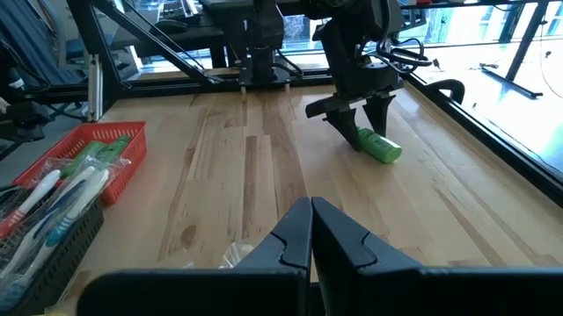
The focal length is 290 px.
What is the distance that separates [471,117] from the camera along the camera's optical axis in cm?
53.1

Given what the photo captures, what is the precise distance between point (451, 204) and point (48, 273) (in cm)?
46.1

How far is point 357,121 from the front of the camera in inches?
21.99

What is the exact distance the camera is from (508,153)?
1.454 feet

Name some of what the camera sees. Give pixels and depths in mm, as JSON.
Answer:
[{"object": "bottle", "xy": [380, 146], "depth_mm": 448}]

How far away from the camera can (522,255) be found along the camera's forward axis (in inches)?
12.13

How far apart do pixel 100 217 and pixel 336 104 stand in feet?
1.166

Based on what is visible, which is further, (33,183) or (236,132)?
(236,132)

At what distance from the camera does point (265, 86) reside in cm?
69.6

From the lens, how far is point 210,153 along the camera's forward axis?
48.8 cm

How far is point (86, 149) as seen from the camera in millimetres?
419

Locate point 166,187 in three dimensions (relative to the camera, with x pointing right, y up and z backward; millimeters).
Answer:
(-177, -44, -418)

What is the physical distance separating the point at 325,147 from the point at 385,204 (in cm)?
15.6

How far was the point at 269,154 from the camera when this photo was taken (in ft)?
1.570

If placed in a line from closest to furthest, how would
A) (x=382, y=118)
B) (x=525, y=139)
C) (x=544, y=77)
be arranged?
(x=382, y=118)
(x=525, y=139)
(x=544, y=77)

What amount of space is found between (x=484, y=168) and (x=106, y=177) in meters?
0.520

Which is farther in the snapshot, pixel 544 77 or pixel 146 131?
pixel 544 77

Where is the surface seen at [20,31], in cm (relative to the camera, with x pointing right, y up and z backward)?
(-214.0, 101.6, -226.7)
